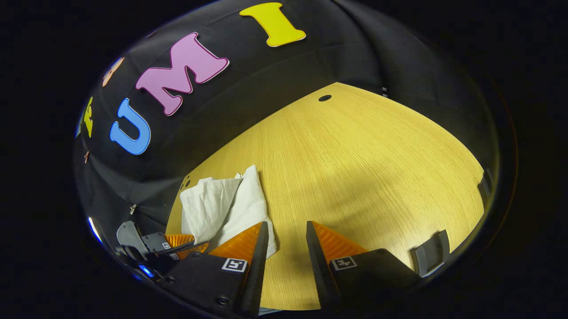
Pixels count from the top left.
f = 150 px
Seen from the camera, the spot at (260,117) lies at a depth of 650 millimeters.
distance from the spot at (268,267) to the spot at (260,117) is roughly 661 millimeters
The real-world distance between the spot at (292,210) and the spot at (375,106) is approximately 376 millimeters.
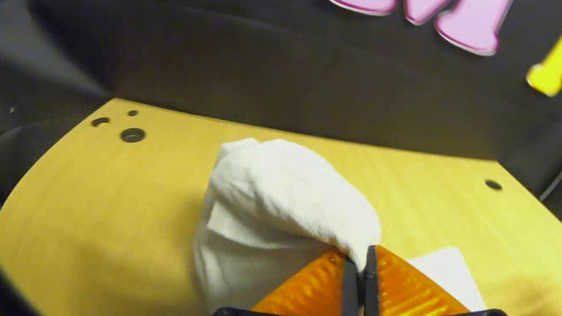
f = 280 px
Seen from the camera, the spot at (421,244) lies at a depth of 379 millimeters.
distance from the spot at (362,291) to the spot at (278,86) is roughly 478 millimeters
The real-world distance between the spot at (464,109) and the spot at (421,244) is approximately 378 millimeters.
